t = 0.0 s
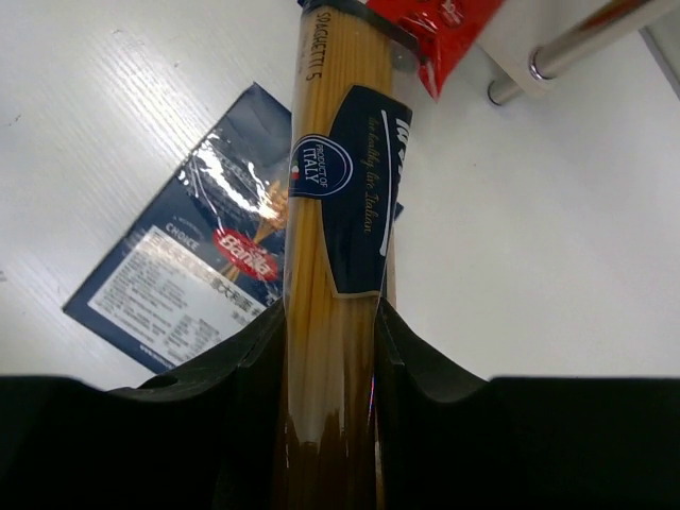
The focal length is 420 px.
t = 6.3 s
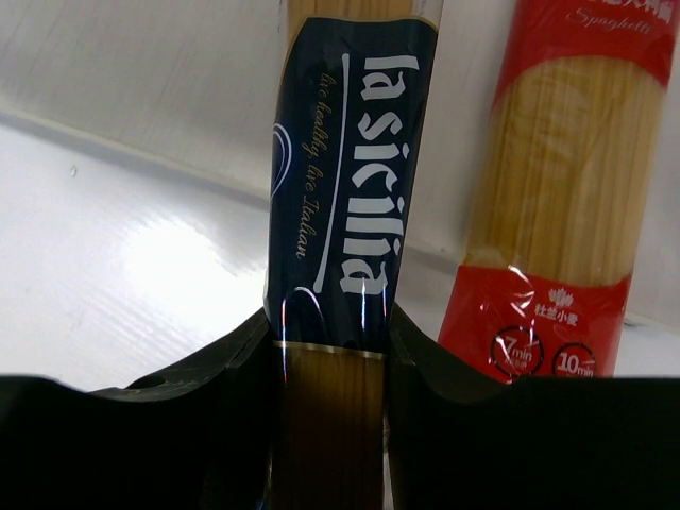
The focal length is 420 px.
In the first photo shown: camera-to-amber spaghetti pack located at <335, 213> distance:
14.0 centimetres.
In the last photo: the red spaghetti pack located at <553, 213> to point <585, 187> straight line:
2.0 centimetres.
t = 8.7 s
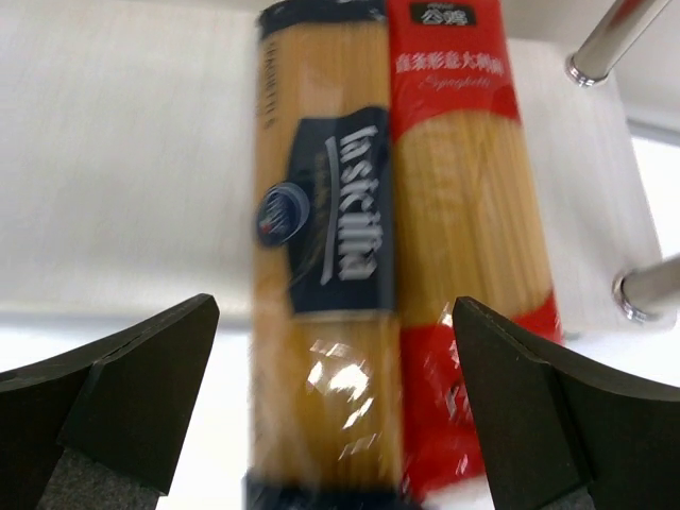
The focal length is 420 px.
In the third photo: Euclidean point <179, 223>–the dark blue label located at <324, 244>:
8.6 centimetres.
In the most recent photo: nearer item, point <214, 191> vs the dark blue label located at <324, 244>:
The dark blue label located at <324, 244>.
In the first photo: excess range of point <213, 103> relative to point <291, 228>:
20.8 centimetres.
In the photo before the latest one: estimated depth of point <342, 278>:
10.7 centimetres.
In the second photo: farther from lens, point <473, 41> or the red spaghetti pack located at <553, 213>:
Point <473, 41>.
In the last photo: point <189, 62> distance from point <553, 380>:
26.5 centimetres.
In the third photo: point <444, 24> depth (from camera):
24.5 centimetres.
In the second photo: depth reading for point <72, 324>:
26.4 centimetres.
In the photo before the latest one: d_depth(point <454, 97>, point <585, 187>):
3.6 centimetres.
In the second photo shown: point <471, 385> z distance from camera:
7.2 centimetres.
